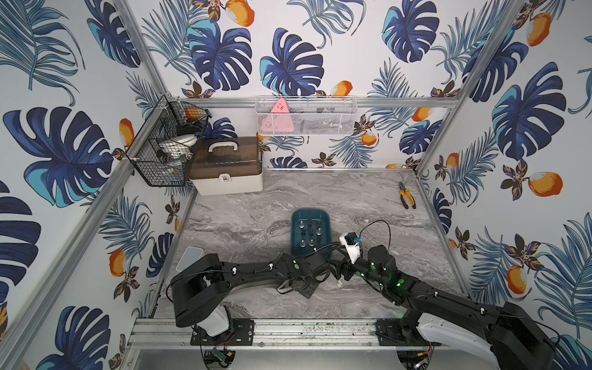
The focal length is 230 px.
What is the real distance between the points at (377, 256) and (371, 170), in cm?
73.5
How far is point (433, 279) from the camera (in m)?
0.88
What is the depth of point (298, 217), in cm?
100.0
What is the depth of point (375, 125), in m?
1.06
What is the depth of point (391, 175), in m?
1.23
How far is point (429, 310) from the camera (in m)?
0.56
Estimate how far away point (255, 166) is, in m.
1.03
